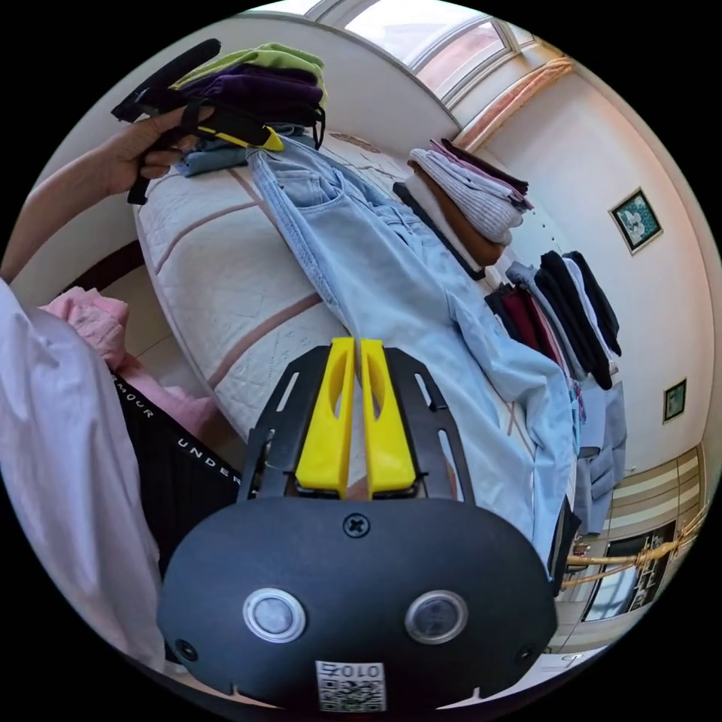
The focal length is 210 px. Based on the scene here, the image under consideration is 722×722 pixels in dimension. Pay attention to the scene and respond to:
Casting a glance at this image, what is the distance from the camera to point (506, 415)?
14.65 inches

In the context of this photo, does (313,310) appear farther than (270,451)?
Yes

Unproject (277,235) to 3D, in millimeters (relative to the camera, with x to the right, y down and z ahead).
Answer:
(-115, -180, 240)

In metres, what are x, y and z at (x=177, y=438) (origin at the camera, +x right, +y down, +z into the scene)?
(-0.215, 0.081, 0.182)

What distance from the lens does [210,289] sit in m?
0.202

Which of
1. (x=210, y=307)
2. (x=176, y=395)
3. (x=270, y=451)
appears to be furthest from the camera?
(x=176, y=395)

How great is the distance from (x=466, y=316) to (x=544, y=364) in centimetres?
23.6

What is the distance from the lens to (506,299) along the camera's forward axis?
51.8cm

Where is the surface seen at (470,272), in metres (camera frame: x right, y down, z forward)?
(0.322, -0.283, 0.538)

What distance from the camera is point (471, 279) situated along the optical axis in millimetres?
549

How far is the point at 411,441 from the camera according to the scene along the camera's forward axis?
7.2cm

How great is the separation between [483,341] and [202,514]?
0.464 meters

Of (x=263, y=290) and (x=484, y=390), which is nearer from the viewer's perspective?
(x=263, y=290)

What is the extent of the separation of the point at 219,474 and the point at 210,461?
0.065 feet

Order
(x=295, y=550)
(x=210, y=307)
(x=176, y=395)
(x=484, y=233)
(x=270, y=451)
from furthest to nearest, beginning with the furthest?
(x=484, y=233), (x=176, y=395), (x=210, y=307), (x=270, y=451), (x=295, y=550)

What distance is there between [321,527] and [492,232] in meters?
0.660

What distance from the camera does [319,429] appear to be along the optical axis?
0.075 metres

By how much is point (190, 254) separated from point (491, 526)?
0.359 m

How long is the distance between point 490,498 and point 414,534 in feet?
1.150

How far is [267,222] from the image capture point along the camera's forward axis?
24.0 cm

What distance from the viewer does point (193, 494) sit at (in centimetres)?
15.0

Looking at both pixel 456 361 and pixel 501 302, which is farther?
pixel 501 302

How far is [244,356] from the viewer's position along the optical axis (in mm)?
207
